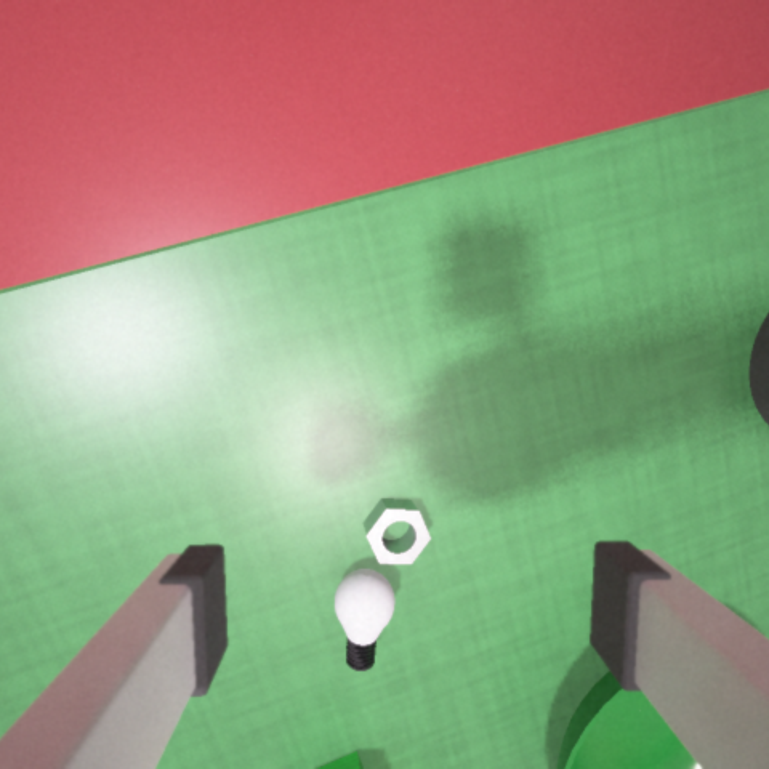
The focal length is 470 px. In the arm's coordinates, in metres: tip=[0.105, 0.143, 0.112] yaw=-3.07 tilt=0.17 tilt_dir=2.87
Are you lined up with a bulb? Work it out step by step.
Bulb: pixel (364, 614)
Going straight down, the gripper lands at: (352, 457)
Gap right in the picture ≈ 0.001 m
Gap up in the picture ≈ -0.061 m
Picture right, in the arm's axes = (cos(yaw), sin(yaw)) = (cos(-3.07), sin(-3.07)) = (-0.997, -0.072)
Picture up, in the arm's axes = (-sin(yaw), cos(yaw)) = (0.072, -0.997)
Move = gap right × picture right + gap up × picture up = 0.001 × (-0.997, -0.072) + (-0.061) × (0.072, -0.997) = (-0.005, 0.061) m
New position = tip + move = (0.105, 0.143) + (-0.005, 0.061) = (0.100, 0.204) m
Distance to move = √((-0.005)² + 0.061²) = 0.061 m
Lined up (within 0.02 m)? 0.061 ≥ 0.02, so no
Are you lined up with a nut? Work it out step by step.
Nut: pixel (399, 545)
Going straight down, the gripper lands at: (352, 457)
Gap right in the picture ≈ 0.021 m
Gap up in the picture ≈ -0.042 m
Picture right, in the arm's axes = (cos(yaw), sin(yaw)) = (cos(-3.07), sin(-3.07)) = (-0.997, -0.072)
Picture up, in the arm's axes = (-sin(yaw), cos(yaw)) = (0.072, -0.997)
Move = gap right × picture right + gap up × picture up = 0.021 × (-0.997, -0.072) + (-0.042) × (0.072, -0.997) = (-0.024, 0.040) m
New position = tip + move = (0.105, 0.143) + (-0.024, 0.040) = (0.081, 0.183) m
Distance to move = √((-0.024)² + 0.040²) = 0.047 m
Lined up (within 0.02 m)? 0.047 ≥ 0.02, so no
